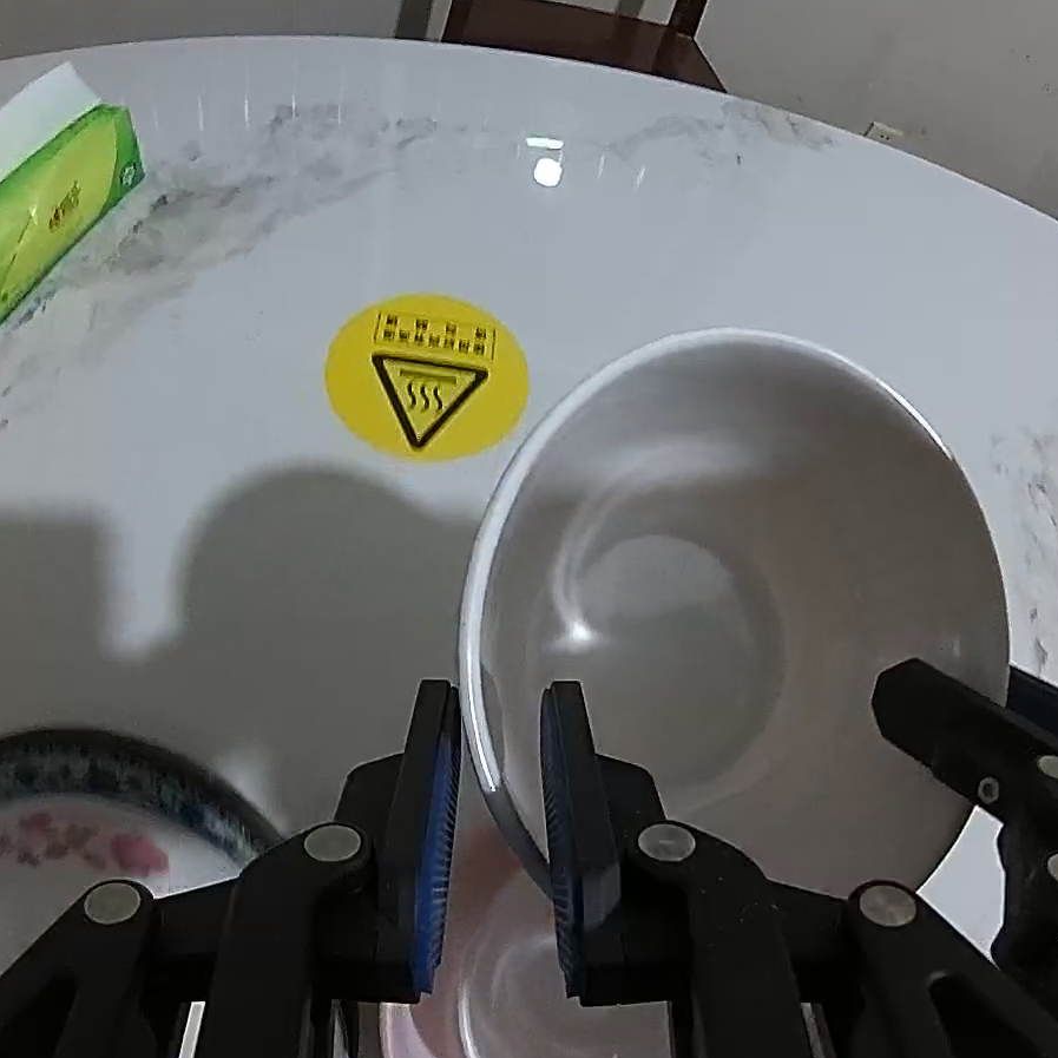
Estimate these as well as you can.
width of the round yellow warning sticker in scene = 3.8 inches
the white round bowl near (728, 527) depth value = 6.4 inches
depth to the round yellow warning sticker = 13.5 inches
